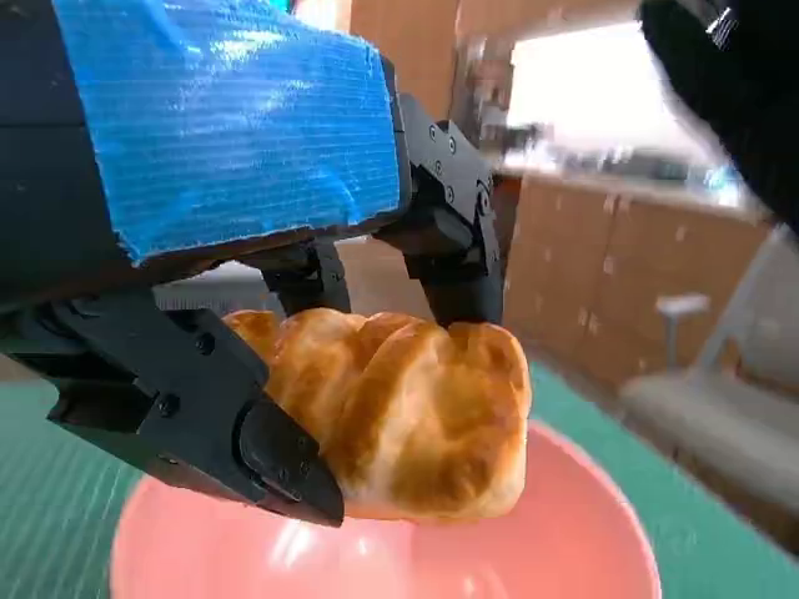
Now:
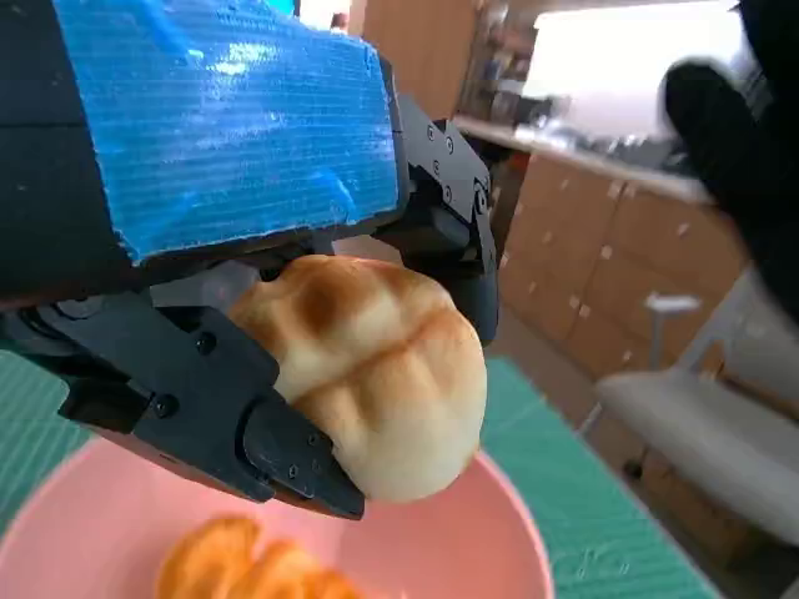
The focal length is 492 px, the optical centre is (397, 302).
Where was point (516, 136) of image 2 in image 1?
[506, 162]
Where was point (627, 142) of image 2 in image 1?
[614, 160]
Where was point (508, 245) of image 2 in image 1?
[510, 268]
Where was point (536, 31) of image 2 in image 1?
[512, 67]
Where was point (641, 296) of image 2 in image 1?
[649, 302]
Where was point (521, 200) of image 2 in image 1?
[517, 223]
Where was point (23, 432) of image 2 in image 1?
[91, 459]
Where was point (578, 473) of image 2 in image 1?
[629, 457]
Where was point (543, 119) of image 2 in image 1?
[530, 145]
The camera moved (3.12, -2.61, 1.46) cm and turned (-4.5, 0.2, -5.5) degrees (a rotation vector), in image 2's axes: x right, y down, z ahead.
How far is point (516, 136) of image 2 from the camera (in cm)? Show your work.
Match in image 1: (506, 162)
Lens distortion: small
Corrected for the turn = (506, 162) rotated by (4.5, -0.2, 5.5) degrees = (522, 131)
Disparity in x = 522 − 516 = 6 px, too small to triangulate
Depth ≈ 254.1 cm
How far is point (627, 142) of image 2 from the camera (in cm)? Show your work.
Match in image 1: (614, 160)
Lens distortion: small
Corrected for the turn = (614, 160) rotated by (4.5, -0.2, 5.5) degrees = (632, 140)
Disparity in x = 632 − 627 = 5 px, too small to triangulate
Depth ≈ 195.9 cm
